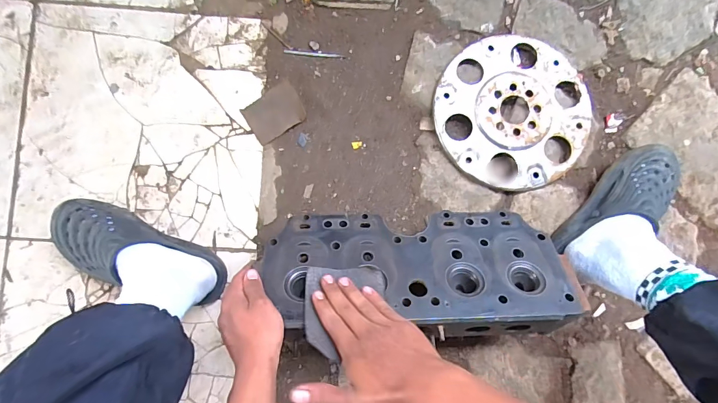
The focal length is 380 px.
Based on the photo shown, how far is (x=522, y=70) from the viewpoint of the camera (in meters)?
0.64

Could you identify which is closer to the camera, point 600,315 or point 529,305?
point 529,305

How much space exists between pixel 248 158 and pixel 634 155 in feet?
2.08

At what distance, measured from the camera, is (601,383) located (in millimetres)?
638

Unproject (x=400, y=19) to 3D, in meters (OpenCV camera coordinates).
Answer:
(0.074, -0.320, 0.663)

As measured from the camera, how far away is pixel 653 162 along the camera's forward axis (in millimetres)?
600

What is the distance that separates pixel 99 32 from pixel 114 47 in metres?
0.04

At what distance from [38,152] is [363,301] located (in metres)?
0.60

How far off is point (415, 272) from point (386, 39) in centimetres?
41.1

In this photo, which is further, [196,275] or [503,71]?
[503,71]

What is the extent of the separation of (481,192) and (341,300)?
12.71 inches

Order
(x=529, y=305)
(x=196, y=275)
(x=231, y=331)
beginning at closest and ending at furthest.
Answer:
(x=231, y=331)
(x=529, y=305)
(x=196, y=275)

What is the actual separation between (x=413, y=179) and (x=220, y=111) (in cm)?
35.0

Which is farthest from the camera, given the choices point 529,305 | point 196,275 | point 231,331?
point 196,275

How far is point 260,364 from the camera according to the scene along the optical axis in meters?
0.39

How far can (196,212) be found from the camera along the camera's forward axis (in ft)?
2.10

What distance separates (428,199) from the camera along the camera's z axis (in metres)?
0.64

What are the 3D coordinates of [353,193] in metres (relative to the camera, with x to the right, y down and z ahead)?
(-0.009, -0.014, 0.646)

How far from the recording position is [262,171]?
0.64m

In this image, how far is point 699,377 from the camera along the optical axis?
1.344 ft

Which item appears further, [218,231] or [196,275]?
[218,231]

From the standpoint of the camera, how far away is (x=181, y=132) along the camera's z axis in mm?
639

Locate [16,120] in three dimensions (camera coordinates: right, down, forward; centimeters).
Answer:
(-57.0, -13.5, 62.9)
